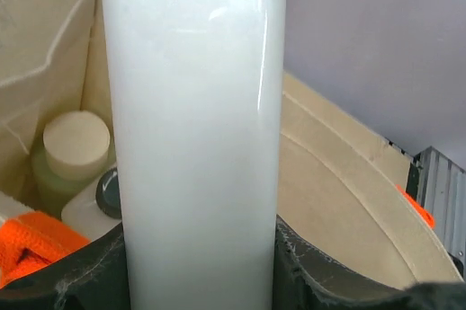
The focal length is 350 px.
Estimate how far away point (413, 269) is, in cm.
24.8
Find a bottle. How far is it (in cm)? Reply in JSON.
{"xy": [74, 151], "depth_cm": 25.7}
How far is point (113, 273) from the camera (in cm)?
9.3
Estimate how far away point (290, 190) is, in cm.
28.5
